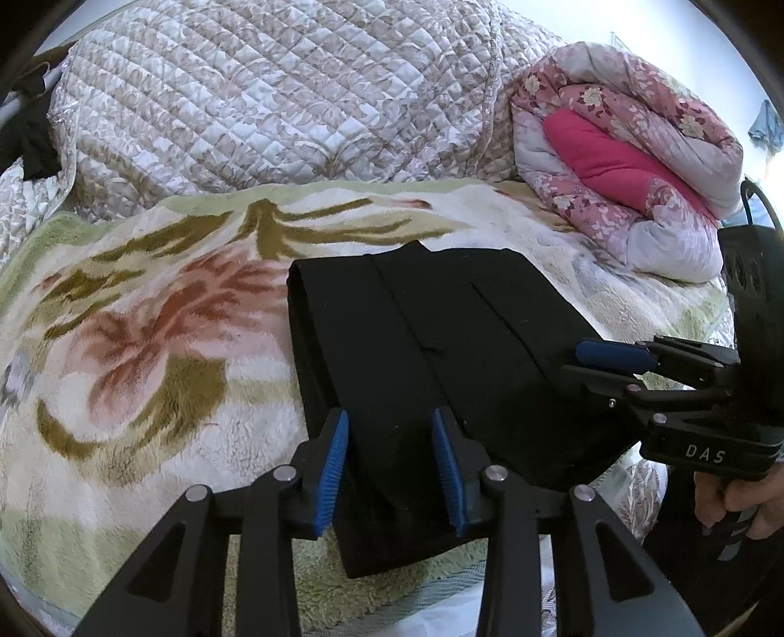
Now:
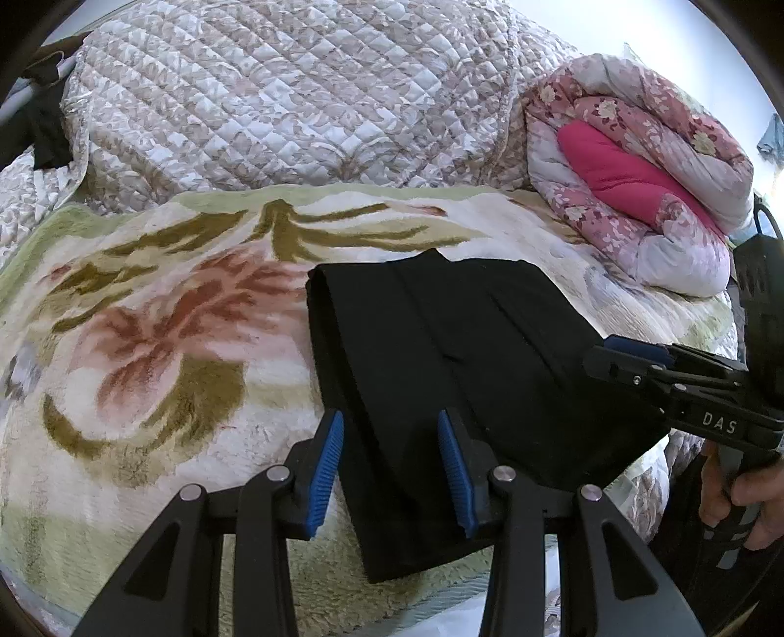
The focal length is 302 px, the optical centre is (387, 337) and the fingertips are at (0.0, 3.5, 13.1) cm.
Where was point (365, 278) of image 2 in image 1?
[342, 272]
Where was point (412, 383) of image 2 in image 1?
[388, 374]
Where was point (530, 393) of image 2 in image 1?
[513, 380]
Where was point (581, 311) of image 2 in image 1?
[570, 299]
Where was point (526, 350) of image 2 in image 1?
[509, 337]
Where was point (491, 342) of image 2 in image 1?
[471, 330]
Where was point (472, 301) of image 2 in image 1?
[452, 289]
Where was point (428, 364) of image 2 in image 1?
[405, 354]
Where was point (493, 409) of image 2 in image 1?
[473, 398]
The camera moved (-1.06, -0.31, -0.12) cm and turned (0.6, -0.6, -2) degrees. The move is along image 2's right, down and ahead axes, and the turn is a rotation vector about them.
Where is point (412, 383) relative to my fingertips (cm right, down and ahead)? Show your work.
Same point in image 1: (388, 374)
Lens distortion: small
Without the rotation = (388, 374) rotated by (-0.6, 0.6, 2) degrees = (390, 377)
Parallax in x = 390 - 412 = -22 px
Pixels from centre = 390 - 387 = 3 px
Depth = (focal length × move right - pixels from centre × move ahead) / parallax = (302 × (-1.06) - 3 × (-0.12)) / (-22) = (-320.12 - (-0.36)) / (-22) = -319.76 / (-22) = 14.5 cm
Right of the camera = (x - centre x) × depth / focal length = (412 - 387) × 14.5 / 302 = 1.2 cm
Down from the camera = (y - centre y) × depth / focal length = (383 - 337) × 14.5 / 302 = 2.2 cm
Offset = (right, down, depth) - fingertips = (1.2, 2.2, 14.5) - (0.0, 3.5, 13.1) = (1.2, -1.3, 1.4) cm
Between the fingers? no
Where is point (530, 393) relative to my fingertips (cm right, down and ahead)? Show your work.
Same point in image 1: (513, 380)
Lens distortion: too large to triangulate
Estimated depth ≈ 14.6 cm
Right of the camera ≈ 7.6 cm
Down from the camera ≈ 3.0 cm
Offset = (right, down, depth) - fingertips = (7.6, 3.0, 14.6) - (0.0, 3.5, 13.1) = (7.6, -0.5, 1.5) cm
Between the fingers? no
